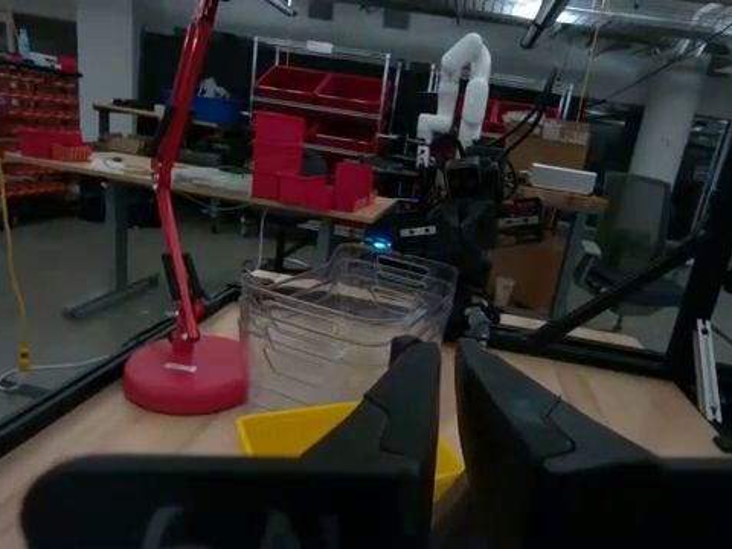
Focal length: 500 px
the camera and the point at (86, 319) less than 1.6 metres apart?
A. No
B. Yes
A.

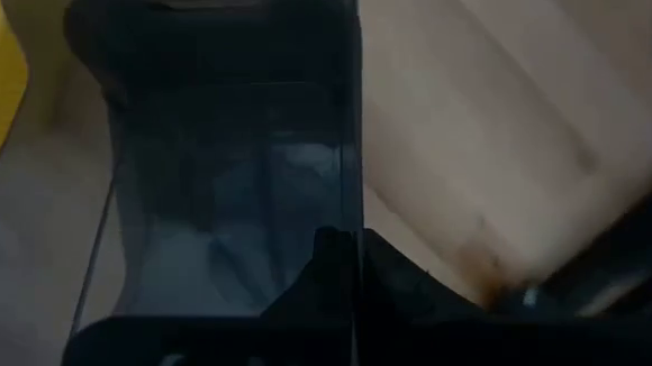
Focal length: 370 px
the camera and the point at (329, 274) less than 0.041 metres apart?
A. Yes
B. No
B.

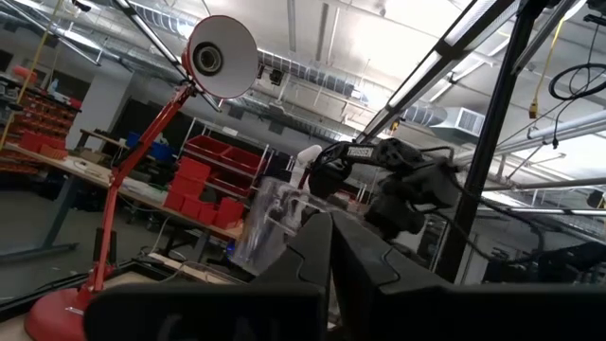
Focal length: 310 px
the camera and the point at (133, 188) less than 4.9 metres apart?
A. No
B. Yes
B.

